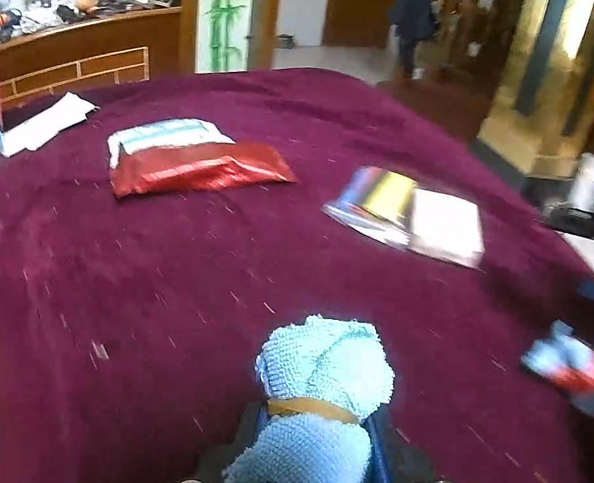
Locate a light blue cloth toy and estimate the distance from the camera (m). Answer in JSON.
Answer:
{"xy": [320, 421], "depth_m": 0.086}

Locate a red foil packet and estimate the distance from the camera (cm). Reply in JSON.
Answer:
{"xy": [200, 170], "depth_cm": 35.1}

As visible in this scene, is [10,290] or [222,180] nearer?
[10,290]

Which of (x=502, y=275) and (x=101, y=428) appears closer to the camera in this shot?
(x=101, y=428)

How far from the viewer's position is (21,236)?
0.951 feet

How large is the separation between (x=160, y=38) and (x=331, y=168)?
35.83 inches

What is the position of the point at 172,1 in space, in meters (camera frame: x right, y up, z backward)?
(-0.358, 0.710, -0.976)

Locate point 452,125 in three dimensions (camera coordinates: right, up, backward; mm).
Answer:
(1014, 806, -2470)

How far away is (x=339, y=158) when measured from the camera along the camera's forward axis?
1.447 feet

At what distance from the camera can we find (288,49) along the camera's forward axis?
4.143 metres

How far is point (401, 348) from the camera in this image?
0.787 feet

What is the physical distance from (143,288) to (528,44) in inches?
87.64

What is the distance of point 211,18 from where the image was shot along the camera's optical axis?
116.3cm

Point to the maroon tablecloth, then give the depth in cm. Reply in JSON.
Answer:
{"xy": [164, 277], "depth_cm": 26.8}

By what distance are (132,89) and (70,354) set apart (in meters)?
0.488

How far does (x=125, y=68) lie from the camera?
40.06 inches

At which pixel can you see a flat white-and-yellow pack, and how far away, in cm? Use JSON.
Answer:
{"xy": [412, 215], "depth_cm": 33.3}

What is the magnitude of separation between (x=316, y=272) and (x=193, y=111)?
339mm

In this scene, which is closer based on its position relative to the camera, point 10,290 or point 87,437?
point 87,437

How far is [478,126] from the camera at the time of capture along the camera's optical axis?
2372 millimetres

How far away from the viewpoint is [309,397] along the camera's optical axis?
3.85 inches
